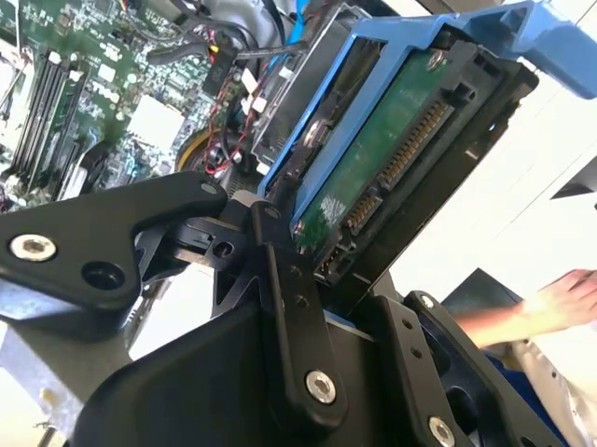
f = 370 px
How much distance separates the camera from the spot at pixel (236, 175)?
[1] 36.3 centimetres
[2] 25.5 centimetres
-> 1
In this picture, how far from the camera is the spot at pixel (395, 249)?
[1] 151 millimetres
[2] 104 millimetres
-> 2
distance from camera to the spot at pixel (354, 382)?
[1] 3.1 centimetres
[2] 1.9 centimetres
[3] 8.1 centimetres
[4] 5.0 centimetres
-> 3
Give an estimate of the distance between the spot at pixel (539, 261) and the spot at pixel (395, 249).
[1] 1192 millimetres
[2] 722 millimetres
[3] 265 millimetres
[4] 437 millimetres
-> 2
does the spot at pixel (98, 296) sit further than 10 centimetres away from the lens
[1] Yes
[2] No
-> 2
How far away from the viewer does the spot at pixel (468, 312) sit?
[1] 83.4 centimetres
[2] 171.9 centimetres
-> 1
